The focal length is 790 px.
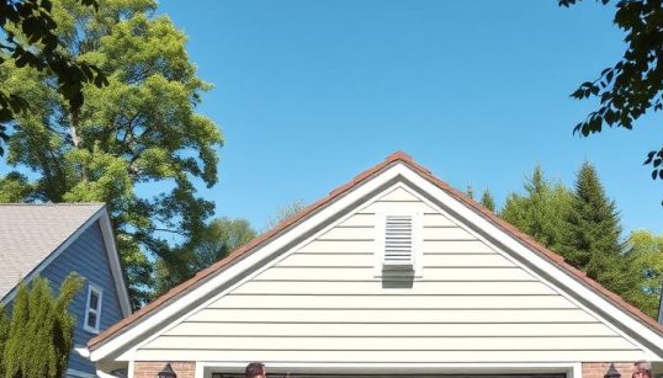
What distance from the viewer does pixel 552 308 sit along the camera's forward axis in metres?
10.6

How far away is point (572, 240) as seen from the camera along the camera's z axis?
113 feet

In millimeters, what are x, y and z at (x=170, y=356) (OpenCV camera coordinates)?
(-2162, 2287, 10942)

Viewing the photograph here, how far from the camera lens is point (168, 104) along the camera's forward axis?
31404mm

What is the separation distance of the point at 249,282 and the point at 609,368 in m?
5.04

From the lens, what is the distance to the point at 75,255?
2087cm

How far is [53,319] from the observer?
43.5 feet

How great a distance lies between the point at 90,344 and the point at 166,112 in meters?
21.5

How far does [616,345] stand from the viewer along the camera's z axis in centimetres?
1028

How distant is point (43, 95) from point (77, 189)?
3682mm

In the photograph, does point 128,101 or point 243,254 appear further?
point 128,101

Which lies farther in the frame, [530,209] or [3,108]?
[530,209]

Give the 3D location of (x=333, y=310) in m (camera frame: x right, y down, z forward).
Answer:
(0.03, 1.70, 10.98)

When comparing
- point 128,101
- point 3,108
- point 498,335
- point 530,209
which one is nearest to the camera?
point 3,108

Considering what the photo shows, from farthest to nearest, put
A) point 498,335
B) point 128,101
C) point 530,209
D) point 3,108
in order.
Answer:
1. point 530,209
2. point 128,101
3. point 498,335
4. point 3,108

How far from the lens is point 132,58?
32017mm

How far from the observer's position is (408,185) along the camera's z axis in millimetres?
11522

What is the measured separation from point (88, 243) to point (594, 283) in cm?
1496

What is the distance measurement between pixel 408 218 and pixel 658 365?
13.3 feet

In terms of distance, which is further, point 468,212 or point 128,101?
point 128,101

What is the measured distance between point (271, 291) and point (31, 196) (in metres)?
23.0

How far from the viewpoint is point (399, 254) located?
437 inches

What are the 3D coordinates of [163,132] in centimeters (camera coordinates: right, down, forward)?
(-649, -215, 3236)
